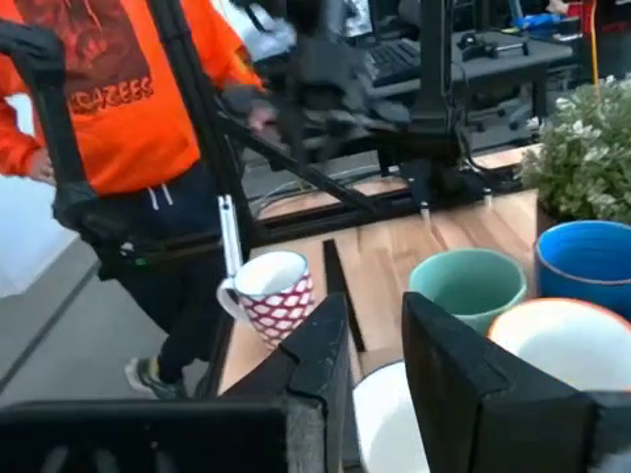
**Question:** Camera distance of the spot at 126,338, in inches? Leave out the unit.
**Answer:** 85

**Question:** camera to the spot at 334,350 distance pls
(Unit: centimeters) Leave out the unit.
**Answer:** 7

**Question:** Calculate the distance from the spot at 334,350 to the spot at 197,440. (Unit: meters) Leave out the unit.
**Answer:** 0.04

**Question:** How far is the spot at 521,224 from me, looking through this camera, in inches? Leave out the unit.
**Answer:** 25

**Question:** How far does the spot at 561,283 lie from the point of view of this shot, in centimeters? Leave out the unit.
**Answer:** 30

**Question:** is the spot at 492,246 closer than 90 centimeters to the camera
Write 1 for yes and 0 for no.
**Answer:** 1

